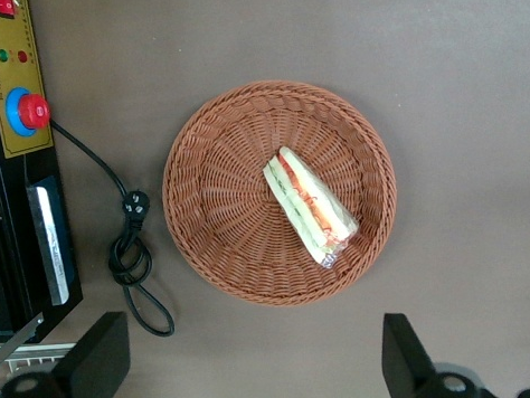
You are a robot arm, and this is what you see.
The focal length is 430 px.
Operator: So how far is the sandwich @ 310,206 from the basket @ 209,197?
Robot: About 159 mm.
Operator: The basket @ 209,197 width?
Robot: About 292 mm.
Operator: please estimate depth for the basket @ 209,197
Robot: About 589 mm.
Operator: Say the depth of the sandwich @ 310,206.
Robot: About 502 mm.
